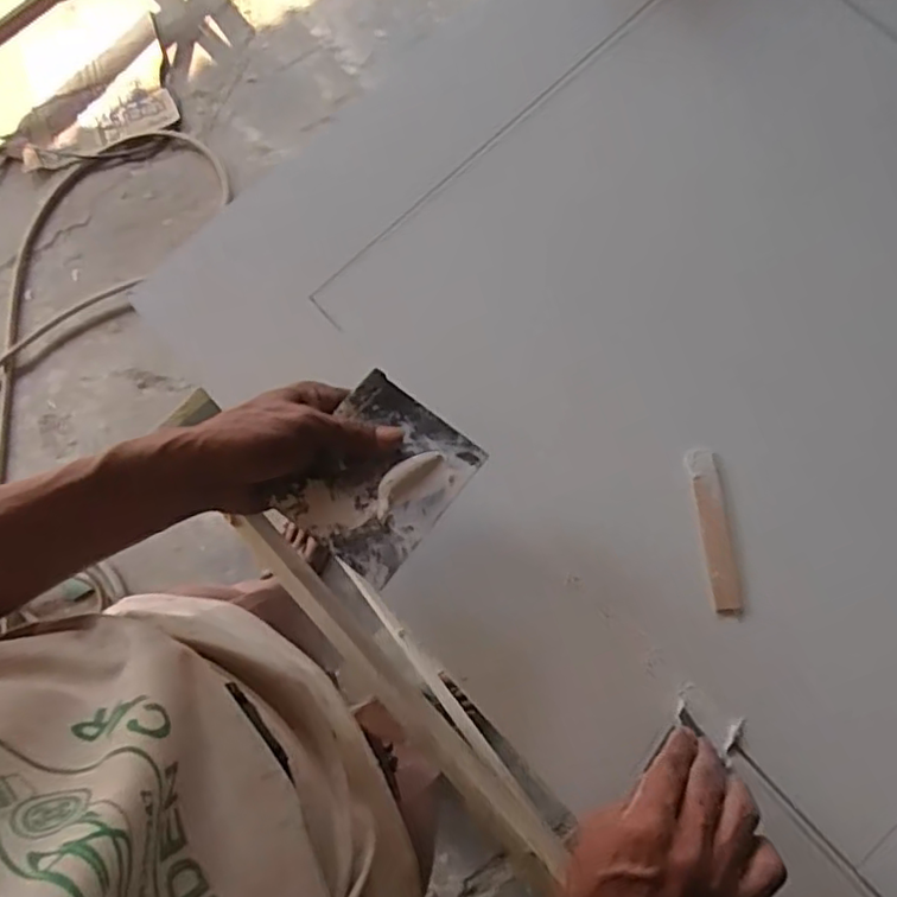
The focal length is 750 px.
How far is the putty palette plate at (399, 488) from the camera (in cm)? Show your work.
Edge pixels: (429, 409), (324, 544)
Real span ~ 11.3 cm
Apparent span = sqrt((429 - 324)**2 + (544 - 409)**2) = 171 px
Distance from the camera = focal length * real span / apparent span = 750 * 11.3 / 171 = 49.6 cm
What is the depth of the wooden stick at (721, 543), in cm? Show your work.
Edge pixels: (700, 450), (731, 616)
Real span ~ 12.0 cm
Apparent span = sqrt((731 - 700)**2 + (616 - 450)**2) = 169 px
Distance from the camera = focal length * real span / apparent span = 750 * 12.0 / 169 = 53.3 cm
